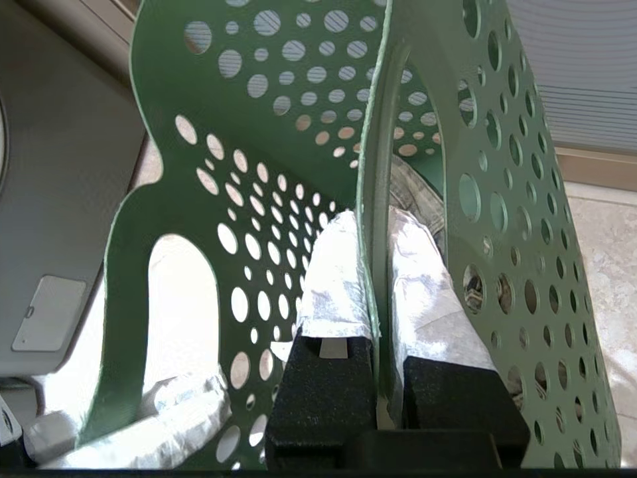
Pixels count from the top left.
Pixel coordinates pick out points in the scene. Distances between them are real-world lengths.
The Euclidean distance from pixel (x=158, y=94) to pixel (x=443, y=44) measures 14.2 cm.
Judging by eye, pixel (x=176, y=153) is 22.0 cm from the camera.
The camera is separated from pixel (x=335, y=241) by 11.2 cm.
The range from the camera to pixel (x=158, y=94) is 21.6 cm.
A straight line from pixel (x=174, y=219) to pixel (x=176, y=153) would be 3.5 cm long.
